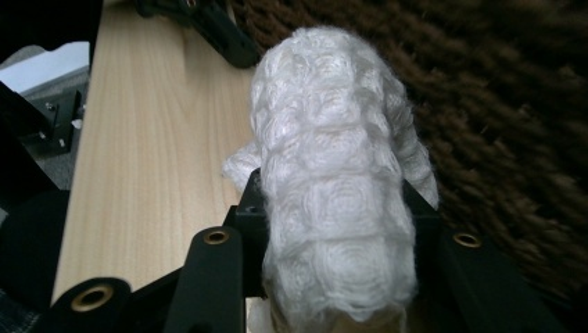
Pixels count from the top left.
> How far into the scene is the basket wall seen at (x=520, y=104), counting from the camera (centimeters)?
6.2
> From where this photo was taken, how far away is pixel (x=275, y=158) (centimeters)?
7.3
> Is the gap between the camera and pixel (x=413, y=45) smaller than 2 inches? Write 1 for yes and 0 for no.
0
